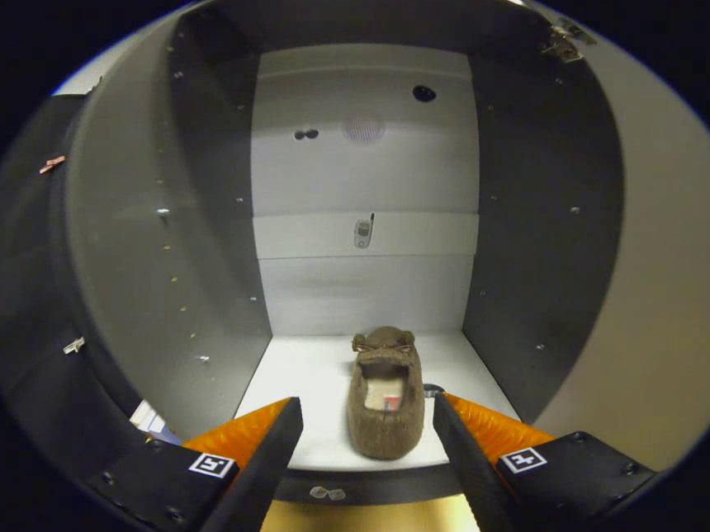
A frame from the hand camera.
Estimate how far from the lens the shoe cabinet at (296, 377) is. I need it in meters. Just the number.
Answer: 0.337
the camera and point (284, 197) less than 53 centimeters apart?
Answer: yes
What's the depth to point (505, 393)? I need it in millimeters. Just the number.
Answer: 264
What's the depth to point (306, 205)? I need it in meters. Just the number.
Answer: 0.383
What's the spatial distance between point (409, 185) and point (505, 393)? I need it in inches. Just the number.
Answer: 13.9
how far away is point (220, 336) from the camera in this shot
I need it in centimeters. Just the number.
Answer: 26.9
